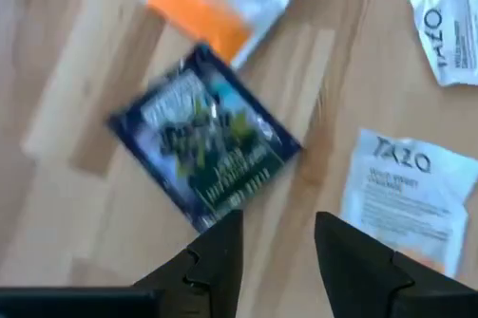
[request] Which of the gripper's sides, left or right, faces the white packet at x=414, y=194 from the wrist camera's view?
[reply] Right.
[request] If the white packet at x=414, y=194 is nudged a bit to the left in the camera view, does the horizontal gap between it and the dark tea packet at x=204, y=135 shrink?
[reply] Yes.
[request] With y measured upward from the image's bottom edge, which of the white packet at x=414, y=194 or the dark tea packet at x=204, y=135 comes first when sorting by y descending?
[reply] The dark tea packet.
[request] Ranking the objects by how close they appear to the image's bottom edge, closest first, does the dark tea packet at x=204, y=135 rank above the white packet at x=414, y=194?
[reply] No.
